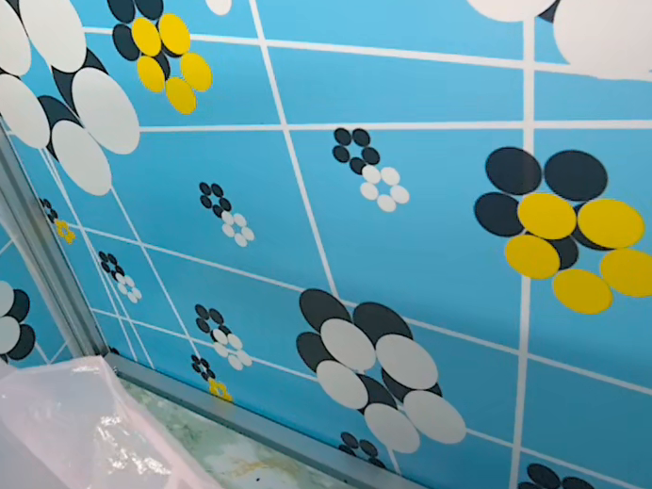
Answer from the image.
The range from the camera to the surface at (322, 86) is 0.455 meters.
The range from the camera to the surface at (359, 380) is 0.624 meters.
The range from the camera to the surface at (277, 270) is 0.600 meters.
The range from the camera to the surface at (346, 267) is 0.550 meters.
